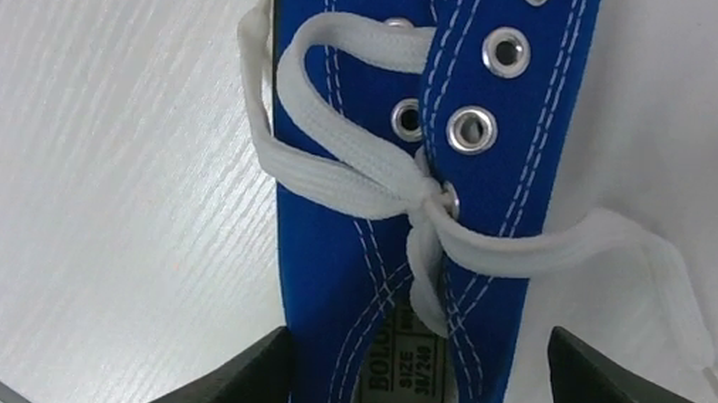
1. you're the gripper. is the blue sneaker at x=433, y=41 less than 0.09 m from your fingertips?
Yes.
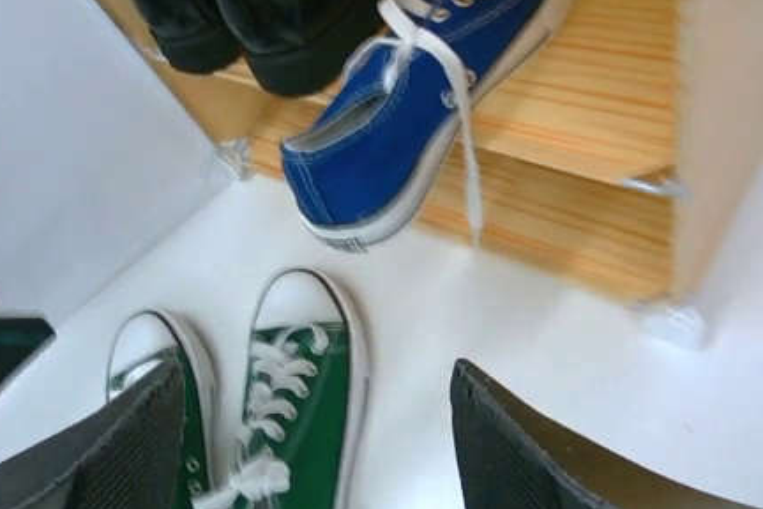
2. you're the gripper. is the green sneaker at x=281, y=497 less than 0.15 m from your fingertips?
No.
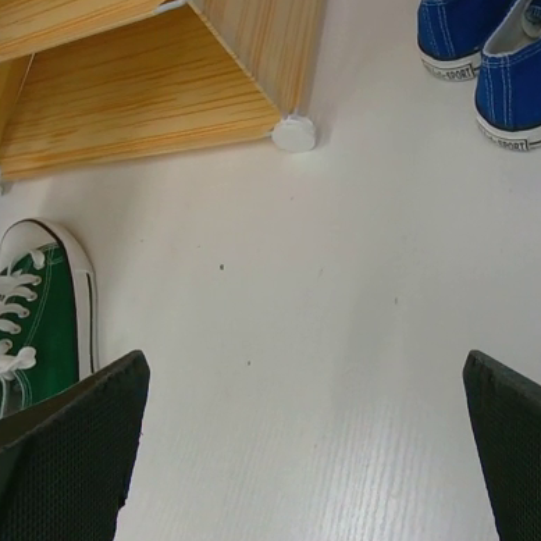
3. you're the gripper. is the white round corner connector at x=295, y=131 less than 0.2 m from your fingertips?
No.
